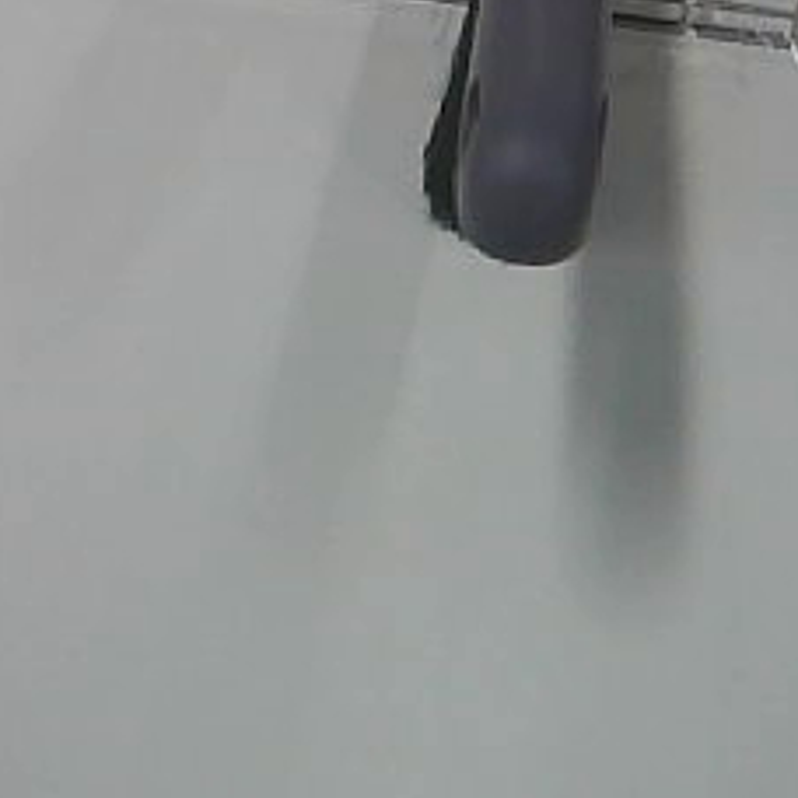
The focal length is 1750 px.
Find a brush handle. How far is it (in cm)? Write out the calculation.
Location: (530, 159)
Opposite edges: (477, 6), (606, 19)
Apparent span = √((606 - 477)² + (19 - 6)²) = 130 px
Physical span ≈ 2.6 cm
Distance = focal length × physical span / apparent span = 1750 × 2.6 / 130 = 35.0 cm
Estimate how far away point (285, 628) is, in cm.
41.0
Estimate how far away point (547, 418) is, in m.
0.458
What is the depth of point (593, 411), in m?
0.460
